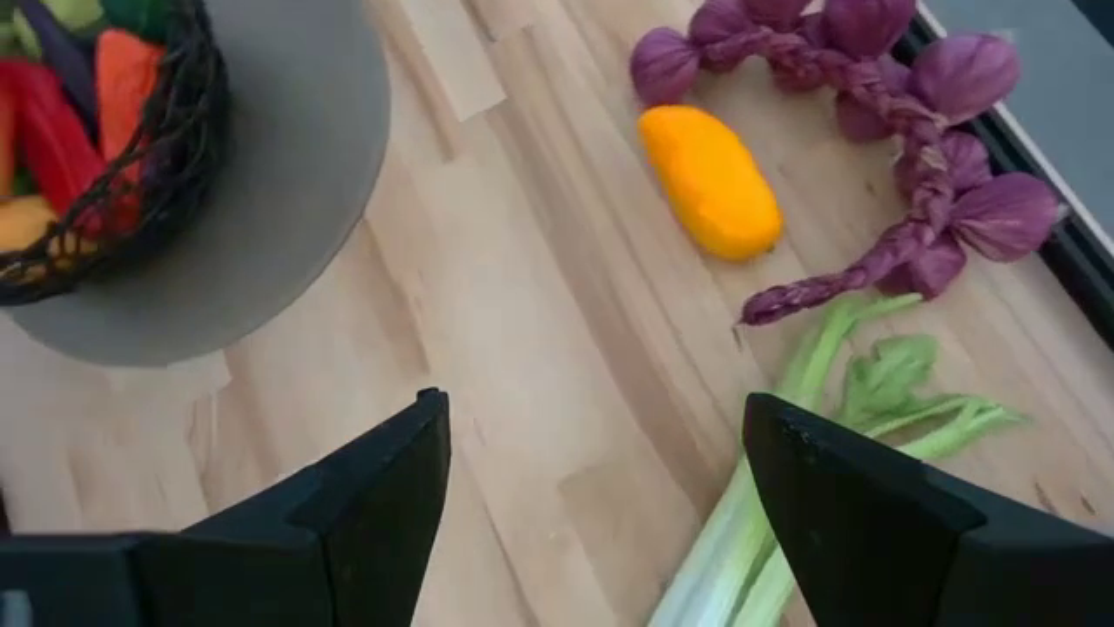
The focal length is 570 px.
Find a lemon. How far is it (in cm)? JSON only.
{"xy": [709, 180], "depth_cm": 34.3}
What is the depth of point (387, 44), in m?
0.451
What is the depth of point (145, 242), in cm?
39.3
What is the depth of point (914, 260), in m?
0.317
